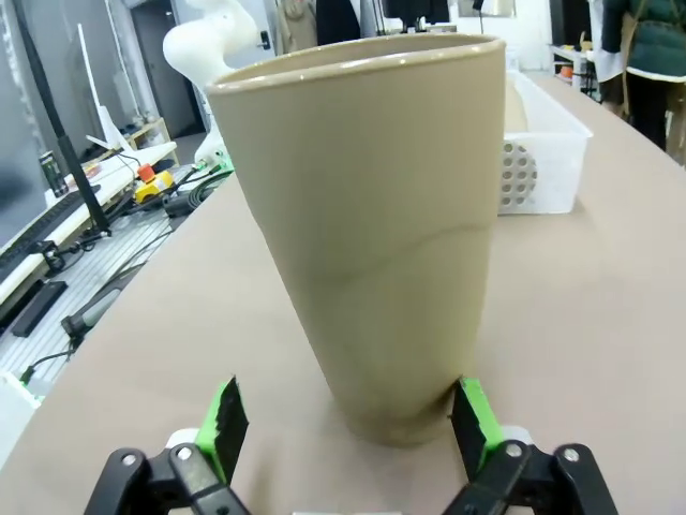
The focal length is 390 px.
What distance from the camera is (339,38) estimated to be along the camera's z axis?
327.0 cm

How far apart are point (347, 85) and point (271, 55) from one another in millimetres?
3956

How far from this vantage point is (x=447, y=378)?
0.459 feet

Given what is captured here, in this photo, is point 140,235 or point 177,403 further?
point 140,235

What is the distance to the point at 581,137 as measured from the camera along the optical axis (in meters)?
0.239

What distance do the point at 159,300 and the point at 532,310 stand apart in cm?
27.7

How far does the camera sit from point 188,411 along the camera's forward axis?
0.200 m

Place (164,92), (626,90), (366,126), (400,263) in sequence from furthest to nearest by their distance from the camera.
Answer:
1. (164,92)
2. (626,90)
3. (400,263)
4. (366,126)

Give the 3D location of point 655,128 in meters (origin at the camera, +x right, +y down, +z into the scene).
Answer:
(1.457, -0.663, 1.339)

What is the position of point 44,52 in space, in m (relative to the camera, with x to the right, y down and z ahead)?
(-2.180, -1.556, 1.854)

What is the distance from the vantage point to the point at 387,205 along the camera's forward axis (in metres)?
0.088

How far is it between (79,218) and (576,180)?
973 millimetres

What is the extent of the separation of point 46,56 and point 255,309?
3090mm

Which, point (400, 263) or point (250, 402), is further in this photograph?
point (250, 402)

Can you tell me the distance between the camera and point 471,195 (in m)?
0.095

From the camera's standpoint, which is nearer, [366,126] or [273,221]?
[366,126]

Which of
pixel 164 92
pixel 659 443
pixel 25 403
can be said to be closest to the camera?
pixel 659 443

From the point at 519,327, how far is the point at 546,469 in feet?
0.435

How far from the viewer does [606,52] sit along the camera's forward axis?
144.5 centimetres

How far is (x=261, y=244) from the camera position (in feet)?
1.099

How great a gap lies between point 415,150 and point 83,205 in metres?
1.043

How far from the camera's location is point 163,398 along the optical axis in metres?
0.210

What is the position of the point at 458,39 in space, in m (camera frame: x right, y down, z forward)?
(0.037, -0.076, 0.110)
